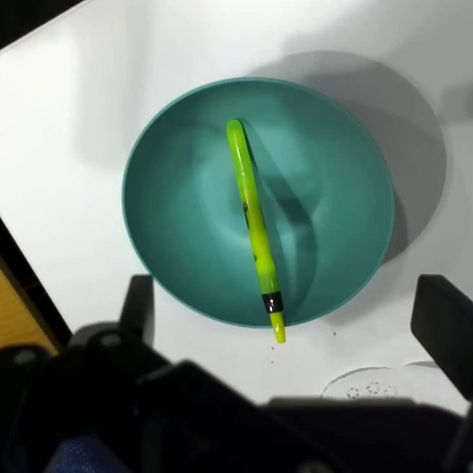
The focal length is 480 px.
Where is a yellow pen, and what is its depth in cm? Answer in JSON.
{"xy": [257, 230], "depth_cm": 35.3}
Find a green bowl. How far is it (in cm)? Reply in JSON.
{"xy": [181, 198], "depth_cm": 37.0}
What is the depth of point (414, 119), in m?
0.324
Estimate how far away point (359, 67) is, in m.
0.318
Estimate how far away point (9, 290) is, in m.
0.457
